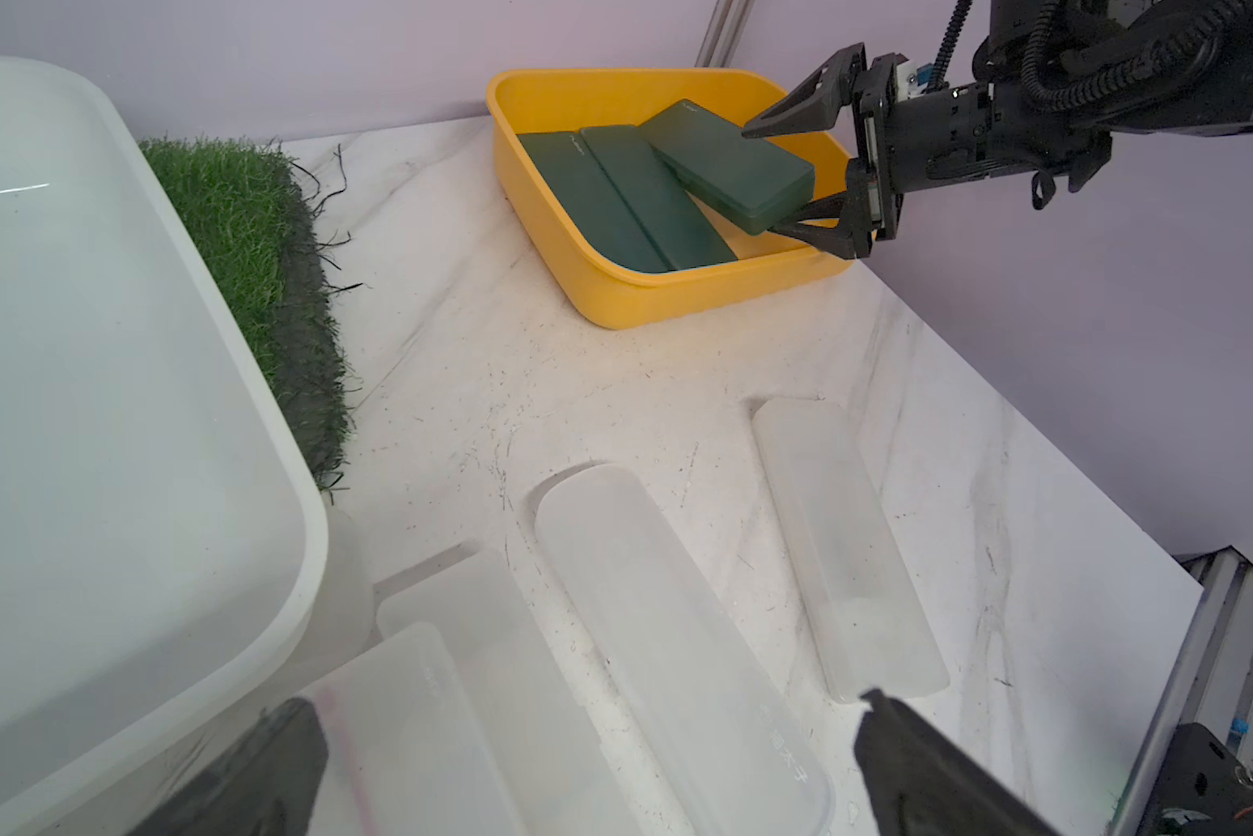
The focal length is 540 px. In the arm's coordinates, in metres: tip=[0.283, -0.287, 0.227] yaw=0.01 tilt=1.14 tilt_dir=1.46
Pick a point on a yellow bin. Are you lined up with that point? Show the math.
Yellow bin: at (621, 298)
Spot straight below the gripper: (499, 808)
Offset right in the picture ≈ 0.053 m
Offset up in the picture ≈ 0.284 m
Picture right, in the arm's axes = (cos(yaw), sin(yaw)) = (cos(0.01), sin(0.01)) = (1.000, 0.010)
Picture up, in the arm's axes = (-sin(yaw), cos(yaw)) = (-0.010, 1.000)
Move = offset right * picture right + offset up * picture up = 0.053 * (1.000, 0.010) + 0.284 * (-0.010, 1.000) = (0.050, 0.285) m
Target = tip + move = (0.283, -0.287) + (0.050, 0.285) = (0.333, -0.002) m
Length of the move = sqrt(0.050^2 + 0.285^2) = 0.289 m
Lined up (within 0.02 m)? 0.289 >= 0.02, so no
